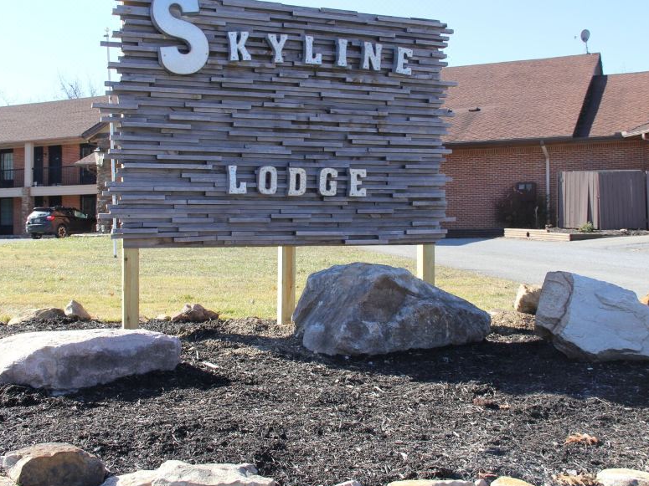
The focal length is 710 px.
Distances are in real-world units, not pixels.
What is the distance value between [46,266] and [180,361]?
1084 cm

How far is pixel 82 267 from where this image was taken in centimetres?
1484

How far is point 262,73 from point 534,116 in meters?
23.5

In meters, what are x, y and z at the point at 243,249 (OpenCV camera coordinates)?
(-2.21, 0.18, 19.32)

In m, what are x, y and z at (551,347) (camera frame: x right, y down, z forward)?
(1.82, 0.84, 5.69)

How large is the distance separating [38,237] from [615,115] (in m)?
24.4

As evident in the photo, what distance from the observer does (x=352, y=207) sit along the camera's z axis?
23.6 feet

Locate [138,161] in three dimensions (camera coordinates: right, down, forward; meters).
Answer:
(-1.69, -0.74, 6.42)

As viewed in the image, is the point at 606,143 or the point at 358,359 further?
the point at 606,143

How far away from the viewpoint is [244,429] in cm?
380

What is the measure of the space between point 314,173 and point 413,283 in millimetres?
1717

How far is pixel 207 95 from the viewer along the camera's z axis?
260 inches

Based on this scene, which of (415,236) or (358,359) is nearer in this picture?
(358,359)

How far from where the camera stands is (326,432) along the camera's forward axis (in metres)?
3.82

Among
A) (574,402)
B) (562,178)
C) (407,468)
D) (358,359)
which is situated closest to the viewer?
(407,468)

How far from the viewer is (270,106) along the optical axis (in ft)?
22.4

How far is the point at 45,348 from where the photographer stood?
14.8ft

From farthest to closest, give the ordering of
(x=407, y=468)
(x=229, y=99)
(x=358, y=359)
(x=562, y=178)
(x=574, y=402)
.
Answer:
(x=562, y=178) → (x=229, y=99) → (x=358, y=359) → (x=574, y=402) → (x=407, y=468)

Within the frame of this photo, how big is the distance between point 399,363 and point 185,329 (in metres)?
2.20

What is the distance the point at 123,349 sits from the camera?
15.6 feet

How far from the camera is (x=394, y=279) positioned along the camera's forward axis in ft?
18.7

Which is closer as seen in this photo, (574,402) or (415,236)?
(574,402)

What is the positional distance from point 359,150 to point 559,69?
26761mm
